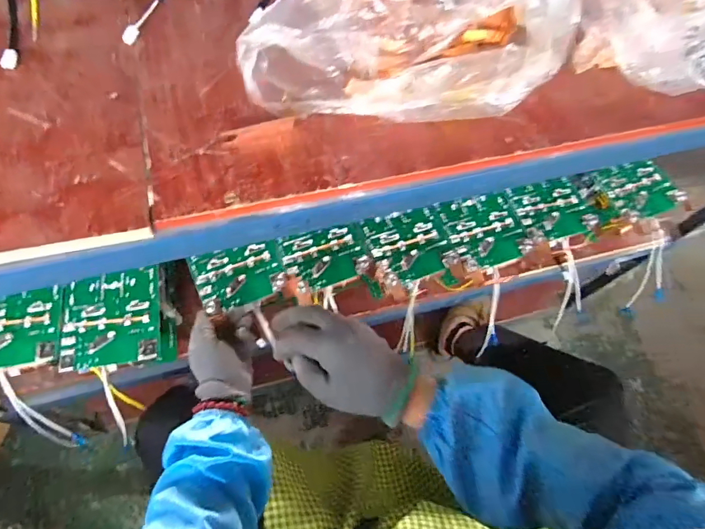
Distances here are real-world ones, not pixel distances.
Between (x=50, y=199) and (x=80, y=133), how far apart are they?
0.073 m

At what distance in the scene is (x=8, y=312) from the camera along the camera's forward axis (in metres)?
0.569

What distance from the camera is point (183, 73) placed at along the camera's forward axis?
432mm

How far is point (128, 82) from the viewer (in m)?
0.421

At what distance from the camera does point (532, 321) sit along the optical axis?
134.5cm

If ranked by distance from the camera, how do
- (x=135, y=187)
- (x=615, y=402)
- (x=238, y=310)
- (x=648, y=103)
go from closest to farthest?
(x=135, y=187)
(x=648, y=103)
(x=238, y=310)
(x=615, y=402)

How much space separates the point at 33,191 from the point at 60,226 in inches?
1.88

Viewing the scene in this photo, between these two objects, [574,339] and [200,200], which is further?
[574,339]

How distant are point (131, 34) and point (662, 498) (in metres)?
0.625

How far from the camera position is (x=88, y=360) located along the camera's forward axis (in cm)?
55.5

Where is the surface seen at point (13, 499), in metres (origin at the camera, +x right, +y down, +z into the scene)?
(-0.821, 0.566, 1.016)

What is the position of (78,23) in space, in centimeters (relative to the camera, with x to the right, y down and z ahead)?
(-29.8, -26.1, 45.2)

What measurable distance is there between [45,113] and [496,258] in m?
0.599

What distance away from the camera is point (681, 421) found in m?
1.293

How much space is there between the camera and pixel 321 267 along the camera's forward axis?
645mm

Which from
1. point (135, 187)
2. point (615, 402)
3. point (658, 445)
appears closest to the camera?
point (135, 187)

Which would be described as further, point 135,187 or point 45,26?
point 45,26

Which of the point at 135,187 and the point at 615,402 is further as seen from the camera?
the point at 615,402

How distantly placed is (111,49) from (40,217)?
0.676ft

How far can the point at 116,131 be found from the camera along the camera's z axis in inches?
15.54

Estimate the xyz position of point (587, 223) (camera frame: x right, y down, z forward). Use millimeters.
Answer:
(371, -66, 718)

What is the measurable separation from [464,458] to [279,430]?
88.5 cm

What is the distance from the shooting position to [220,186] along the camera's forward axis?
381 mm
